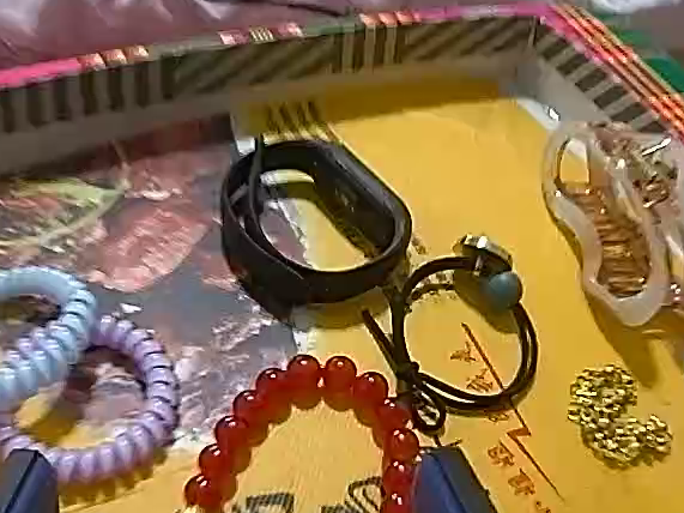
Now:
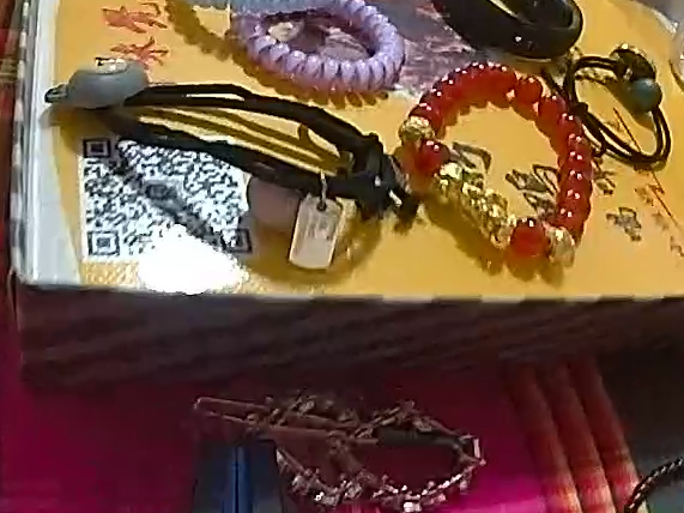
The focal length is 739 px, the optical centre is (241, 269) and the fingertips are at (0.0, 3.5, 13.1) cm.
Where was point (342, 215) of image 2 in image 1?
out of view
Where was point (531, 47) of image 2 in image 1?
[345, 290]
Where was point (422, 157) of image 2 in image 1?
out of view
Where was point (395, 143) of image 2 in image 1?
out of view
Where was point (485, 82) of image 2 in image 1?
[284, 387]
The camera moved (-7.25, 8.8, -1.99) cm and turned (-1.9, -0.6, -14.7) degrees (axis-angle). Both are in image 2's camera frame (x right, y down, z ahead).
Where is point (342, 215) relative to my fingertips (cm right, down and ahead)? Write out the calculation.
Match in image 1: out of view, so can't triangulate
Depth by eye: about 16.4 cm
Right of the camera = (x - centre x) * depth / focal length = (342 - 241) * 16.4 / 739 = 2.2 cm
Down from the camera = (y - centre y) * depth / focal length = (215 - 269) * 16.4 / 739 = -1.2 cm
Offset = (right, down, depth) - fingertips = (2.2, -1.2, 16.4) - (0.0, 3.5, 13.1) = (2.2, -4.7, 3.3) cm
Between the fingers? no
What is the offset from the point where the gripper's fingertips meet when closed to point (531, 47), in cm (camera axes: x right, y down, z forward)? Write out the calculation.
Match in image 1: (345, 290)
Lens distortion: too large to triangulate
Depth by eye: about 24.5 cm
Right of the camera: about 10.6 cm
Down from the camera: about -8.1 cm
Offset = (right, down, depth) - fingertips = (10.6, -8.1, 24.5) - (0.0, 3.5, 13.1) = (10.6, -11.6, 11.4) cm
Between the fingers? no
